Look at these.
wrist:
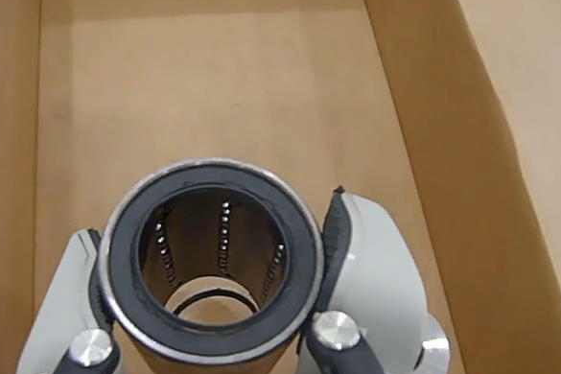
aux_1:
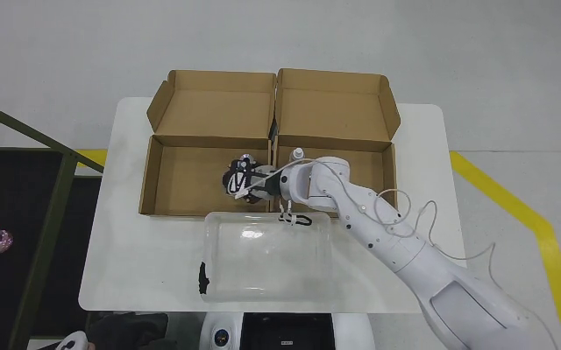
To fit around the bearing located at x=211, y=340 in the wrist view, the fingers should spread 51mm.
